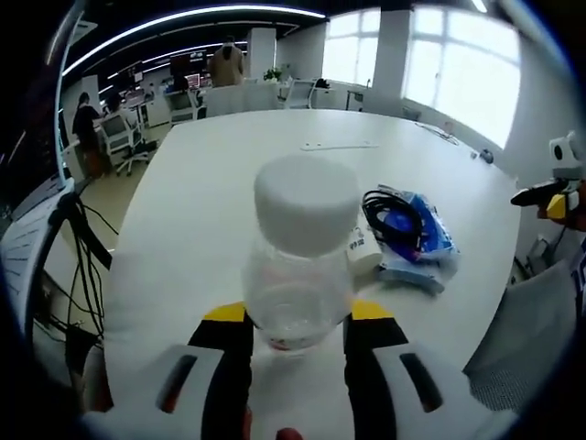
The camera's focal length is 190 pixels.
**Question:** how far away is the blue plastic packet at (423,240) from the white screw cap at (299,252)
**Answer:** approximately 268 mm

**Question:** Need the farther of the white screw cap at (299,252) and the blue plastic packet at (423,240) from the camera.
**Answer:** the blue plastic packet

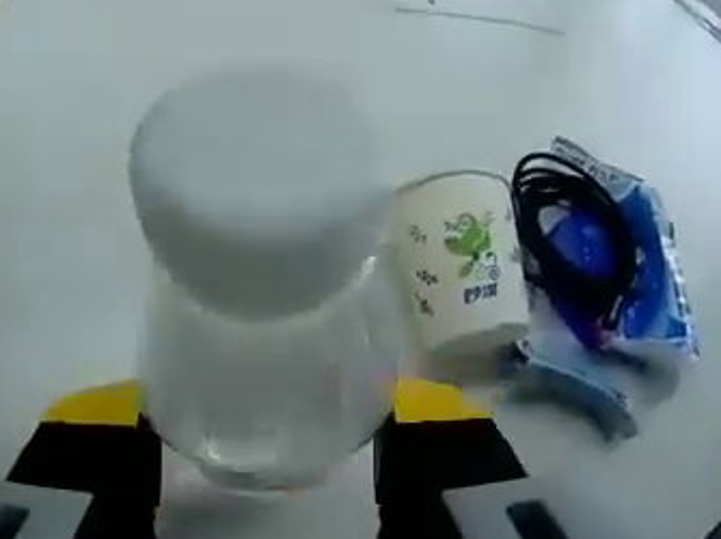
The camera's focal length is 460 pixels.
**Question:** how far away is the surface at (465,208) from the surface at (279,509)
**Answer:** approximately 160 mm

**Question:** Need the farther of the surface at (72,272) and the surface at (171,399) from the camera.
**Answer:** the surface at (72,272)

